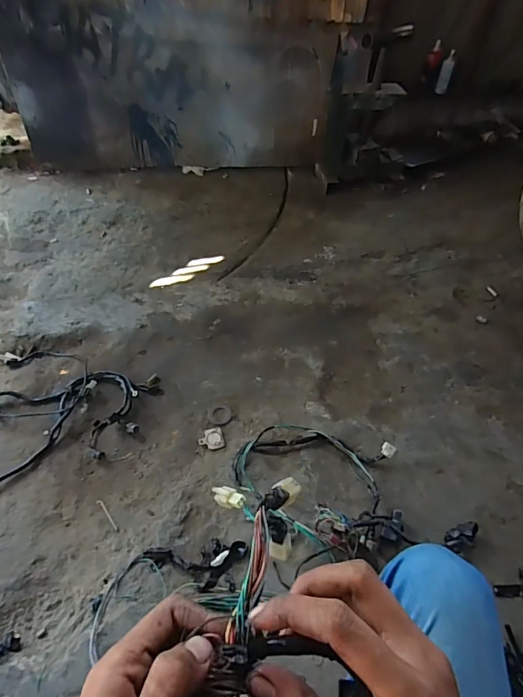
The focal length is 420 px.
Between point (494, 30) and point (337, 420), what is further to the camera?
point (494, 30)

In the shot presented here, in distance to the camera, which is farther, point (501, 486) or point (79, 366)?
point (79, 366)

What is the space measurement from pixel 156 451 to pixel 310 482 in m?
0.34

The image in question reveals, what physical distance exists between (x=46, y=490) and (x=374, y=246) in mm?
1188

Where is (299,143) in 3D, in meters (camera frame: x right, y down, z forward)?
(0.150, -0.811, 1.673)

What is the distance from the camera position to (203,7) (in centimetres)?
132.5

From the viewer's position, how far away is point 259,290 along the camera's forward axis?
127.6cm

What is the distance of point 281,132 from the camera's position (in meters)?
1.64

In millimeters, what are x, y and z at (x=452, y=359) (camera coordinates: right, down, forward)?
(500, 28, 1108)

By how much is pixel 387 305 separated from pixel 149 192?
972 mm

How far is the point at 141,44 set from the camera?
1375 millimetres

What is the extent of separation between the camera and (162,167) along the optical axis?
1669 mm

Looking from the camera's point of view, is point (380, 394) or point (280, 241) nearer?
point (380, 394)

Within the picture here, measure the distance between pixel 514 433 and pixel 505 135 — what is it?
1582 mm

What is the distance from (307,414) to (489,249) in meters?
0.95

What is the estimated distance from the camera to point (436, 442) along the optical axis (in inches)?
36.80

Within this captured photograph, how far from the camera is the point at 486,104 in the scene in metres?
2.00

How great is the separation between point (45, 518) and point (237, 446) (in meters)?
0.40

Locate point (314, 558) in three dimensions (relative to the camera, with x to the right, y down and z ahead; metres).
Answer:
(0.092, 0.362, 0.729)

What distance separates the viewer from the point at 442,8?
1639 millimetres

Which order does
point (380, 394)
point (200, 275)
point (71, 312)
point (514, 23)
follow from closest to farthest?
point (380, 394), point (71, 312), point (200, 275), point (514, 23)

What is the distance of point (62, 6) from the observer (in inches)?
50.07

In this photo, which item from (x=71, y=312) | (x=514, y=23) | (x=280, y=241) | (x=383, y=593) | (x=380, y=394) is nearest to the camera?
(x=383, y=593)
